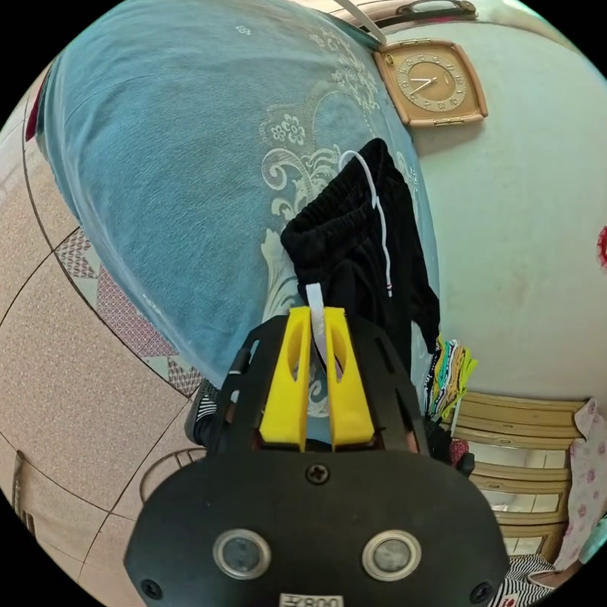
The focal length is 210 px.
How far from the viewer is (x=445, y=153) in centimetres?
86.3

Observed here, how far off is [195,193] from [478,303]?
1.926 meters

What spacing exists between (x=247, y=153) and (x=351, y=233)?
0.648 feet

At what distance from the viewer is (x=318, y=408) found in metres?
0.331

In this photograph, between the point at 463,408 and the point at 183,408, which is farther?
the point at 463,408

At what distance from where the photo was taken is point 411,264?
2.211ft

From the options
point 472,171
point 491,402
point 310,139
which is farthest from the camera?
point 491,402

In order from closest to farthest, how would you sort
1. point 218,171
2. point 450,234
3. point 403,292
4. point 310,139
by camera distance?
point 218,171, point 310,139, point 403,292, point 450,234

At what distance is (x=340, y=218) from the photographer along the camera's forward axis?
305 millimetres

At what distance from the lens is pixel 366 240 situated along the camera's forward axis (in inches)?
14.74

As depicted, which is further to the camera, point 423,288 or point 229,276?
point 423,288

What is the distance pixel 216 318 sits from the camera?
0.725 feet

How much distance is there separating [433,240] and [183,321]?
1.459 metres

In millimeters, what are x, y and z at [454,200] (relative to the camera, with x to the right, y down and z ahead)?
(937, -677, 1018)

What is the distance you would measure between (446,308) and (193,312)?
193.8cm

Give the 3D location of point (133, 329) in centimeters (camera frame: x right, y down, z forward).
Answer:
(-70.9, 9.5, 69.8)

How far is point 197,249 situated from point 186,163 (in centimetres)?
9.3

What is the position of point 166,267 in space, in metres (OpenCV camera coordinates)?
(-0.136, -0.037, 0.182)

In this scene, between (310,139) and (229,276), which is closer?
(229,276)

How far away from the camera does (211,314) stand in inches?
8.54

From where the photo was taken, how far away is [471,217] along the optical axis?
1.006 metres

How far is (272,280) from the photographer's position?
256mm

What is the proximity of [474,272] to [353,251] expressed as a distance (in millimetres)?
1483
